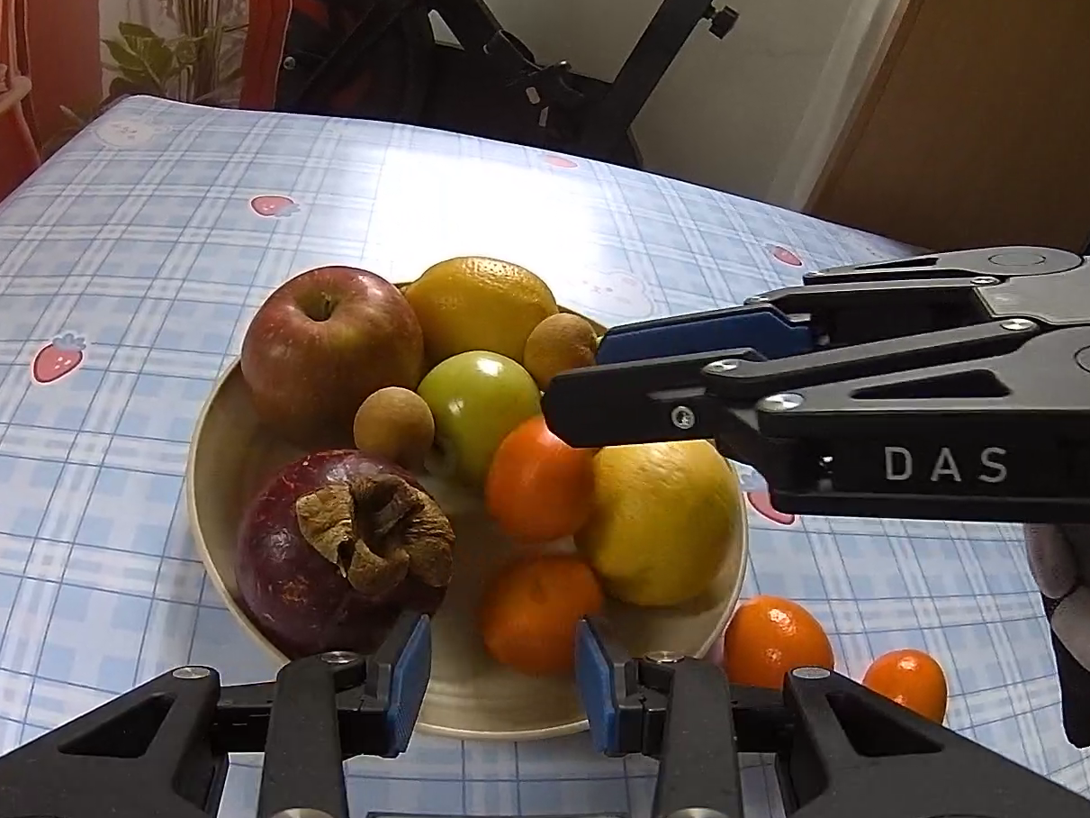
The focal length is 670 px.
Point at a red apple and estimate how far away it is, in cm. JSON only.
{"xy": [331, 349], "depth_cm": 19.4}
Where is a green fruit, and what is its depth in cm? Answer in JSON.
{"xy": [482, 408], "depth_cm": 20.5}
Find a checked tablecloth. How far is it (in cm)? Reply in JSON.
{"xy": [64, 237], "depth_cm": 28.5}
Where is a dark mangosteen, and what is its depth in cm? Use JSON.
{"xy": [343, 548], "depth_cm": 15.1}
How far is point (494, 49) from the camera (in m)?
0.760
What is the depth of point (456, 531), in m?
0.220
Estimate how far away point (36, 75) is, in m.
0.508
